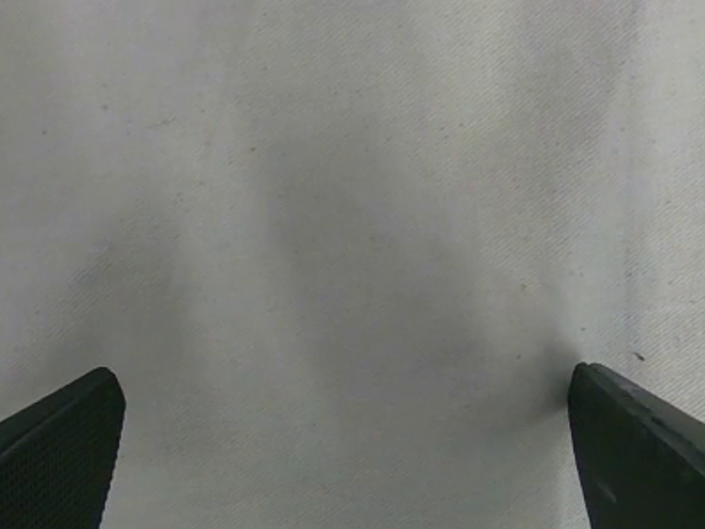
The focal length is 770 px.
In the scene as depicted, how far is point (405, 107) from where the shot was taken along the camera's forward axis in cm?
15.2

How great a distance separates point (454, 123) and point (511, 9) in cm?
2.4

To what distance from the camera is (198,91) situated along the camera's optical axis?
0.502 ft

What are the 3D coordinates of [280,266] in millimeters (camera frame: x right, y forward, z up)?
(-15, 156, 0)

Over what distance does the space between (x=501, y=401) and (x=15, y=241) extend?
0.343ft

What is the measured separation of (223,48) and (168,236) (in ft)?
0.13

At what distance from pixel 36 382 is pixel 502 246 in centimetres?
10.0

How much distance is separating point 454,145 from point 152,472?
92mm

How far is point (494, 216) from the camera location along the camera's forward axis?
15.3cm

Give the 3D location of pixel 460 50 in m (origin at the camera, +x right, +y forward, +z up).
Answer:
(0.020, 0.150, 0.041)

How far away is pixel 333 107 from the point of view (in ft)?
0.50

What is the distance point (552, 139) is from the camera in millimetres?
151

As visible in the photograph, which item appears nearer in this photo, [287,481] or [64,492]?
[64,492]

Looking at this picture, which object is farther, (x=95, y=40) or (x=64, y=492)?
(x=95, y=40)

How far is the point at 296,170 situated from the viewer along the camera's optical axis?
0.15 metres

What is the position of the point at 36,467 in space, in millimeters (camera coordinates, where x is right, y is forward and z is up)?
(-45, 107, -28)

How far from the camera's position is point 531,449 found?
0.16 meters

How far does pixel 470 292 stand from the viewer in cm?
15.5

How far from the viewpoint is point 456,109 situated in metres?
0.15

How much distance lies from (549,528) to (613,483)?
0.136 ft
